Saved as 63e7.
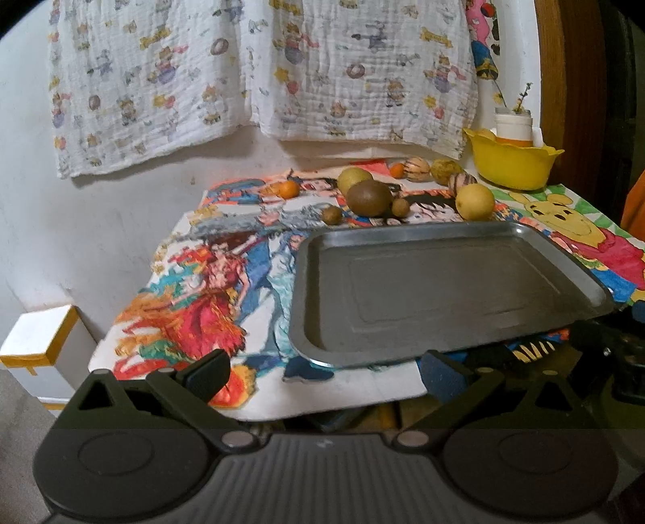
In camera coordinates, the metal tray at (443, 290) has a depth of 26.1 cm.
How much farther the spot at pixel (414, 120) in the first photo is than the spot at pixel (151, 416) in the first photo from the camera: 47.1 cm.
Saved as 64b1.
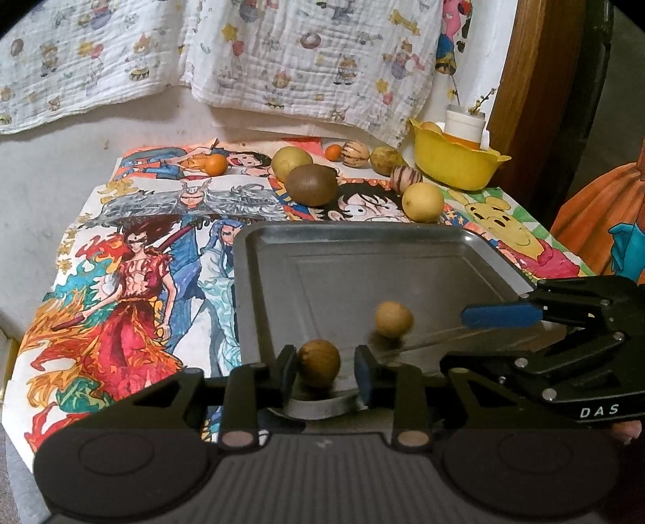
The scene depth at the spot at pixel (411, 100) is 51.4 cm.
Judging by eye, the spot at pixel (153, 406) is 7.1 cm from the camera.
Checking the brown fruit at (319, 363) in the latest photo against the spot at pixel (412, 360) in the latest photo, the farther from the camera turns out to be the spot at pixel (412, 360) in the latest photo.
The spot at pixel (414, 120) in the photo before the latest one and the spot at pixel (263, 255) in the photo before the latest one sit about 43.9 cm from each other.
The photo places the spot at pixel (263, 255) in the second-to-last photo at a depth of 33.1 cm.
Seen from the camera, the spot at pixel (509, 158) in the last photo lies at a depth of 49.3 cm.
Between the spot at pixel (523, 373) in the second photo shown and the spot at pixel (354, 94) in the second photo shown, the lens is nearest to the spot at pixel (523, 373) in the second photo shown.
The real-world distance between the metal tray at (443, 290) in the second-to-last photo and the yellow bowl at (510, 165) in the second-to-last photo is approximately 38.0 cm.
